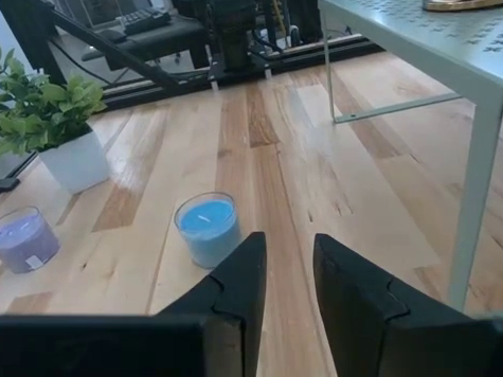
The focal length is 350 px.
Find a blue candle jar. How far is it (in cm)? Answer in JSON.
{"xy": [207, 218], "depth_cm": 28.4}
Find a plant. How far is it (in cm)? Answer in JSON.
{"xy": [35, 121], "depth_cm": 35.5}
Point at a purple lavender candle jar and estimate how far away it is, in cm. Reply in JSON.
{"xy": [22, 243], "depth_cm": 31.9}
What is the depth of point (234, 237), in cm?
28.3
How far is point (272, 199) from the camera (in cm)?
35.2
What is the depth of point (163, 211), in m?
0.373
